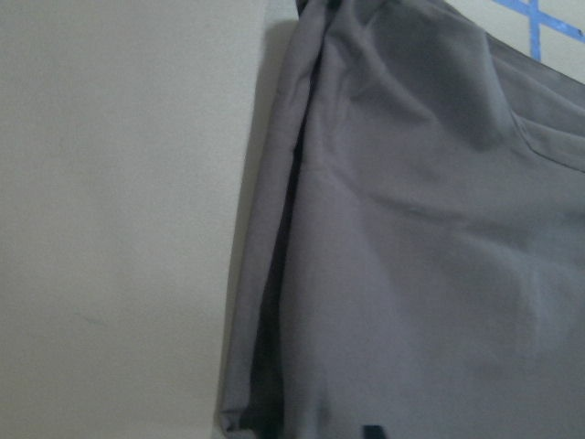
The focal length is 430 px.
1. Do you think the point at <58, 357> or the point at <171, 31> is closer to the camera?
point at <58, 357>
2. Of the point at <388, 353> and the point at <211, 390>, which lies nearer to the camera?
point at <211, 390>
3. distance camera the point at <338, 151>
[m] Number only.
0.22
4. Please report the distance between the lens and the point at <433, 339>. [m] Number only.
0.22
5. Estimate depth: the point at <415, 265>. [m] Number only.
0.22
